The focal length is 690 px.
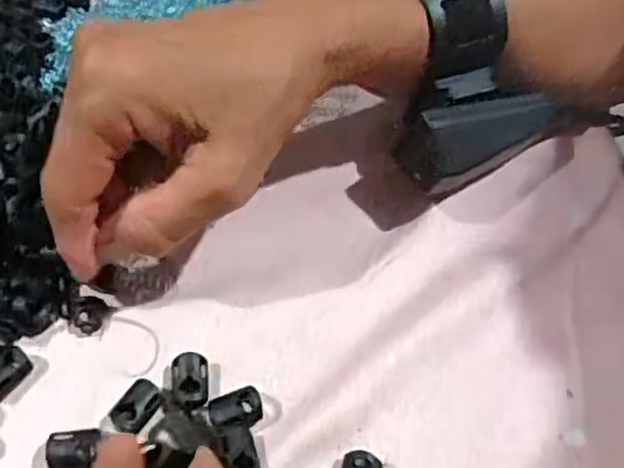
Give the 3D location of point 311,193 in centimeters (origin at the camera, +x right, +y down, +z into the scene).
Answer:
(-0.1, -1.9, 32.6)

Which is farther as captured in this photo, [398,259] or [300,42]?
[398,259]

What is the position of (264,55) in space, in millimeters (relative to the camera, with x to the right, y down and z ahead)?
(-18, -66, 252)

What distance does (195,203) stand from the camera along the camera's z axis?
0.804 feet

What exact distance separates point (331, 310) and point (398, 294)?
1.17 inches

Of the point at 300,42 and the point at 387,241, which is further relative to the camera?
the point at 387,241

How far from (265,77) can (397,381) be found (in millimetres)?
127

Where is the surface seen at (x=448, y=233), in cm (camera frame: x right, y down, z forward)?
(6.1, -0.1, 31.5)

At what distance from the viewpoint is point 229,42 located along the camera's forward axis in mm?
253

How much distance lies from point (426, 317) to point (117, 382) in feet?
0.419

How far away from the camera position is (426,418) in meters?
0.266

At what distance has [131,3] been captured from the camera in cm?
37.1

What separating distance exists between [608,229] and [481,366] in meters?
0.096

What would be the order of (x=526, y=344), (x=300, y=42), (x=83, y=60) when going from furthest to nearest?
(x=526, y=344), (x=300, y=42), (x=83, y=60)

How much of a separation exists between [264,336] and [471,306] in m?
0.088

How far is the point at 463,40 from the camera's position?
0.959 feet

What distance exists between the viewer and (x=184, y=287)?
0.964 ft

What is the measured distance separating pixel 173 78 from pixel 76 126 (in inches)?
1.47

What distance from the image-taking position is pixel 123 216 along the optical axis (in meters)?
0.251

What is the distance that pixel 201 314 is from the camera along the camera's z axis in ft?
0.942

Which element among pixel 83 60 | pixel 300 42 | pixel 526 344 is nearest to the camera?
pixel 83 60

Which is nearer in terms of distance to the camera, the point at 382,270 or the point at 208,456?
the point at 208,456

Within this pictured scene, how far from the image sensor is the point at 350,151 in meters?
0.335
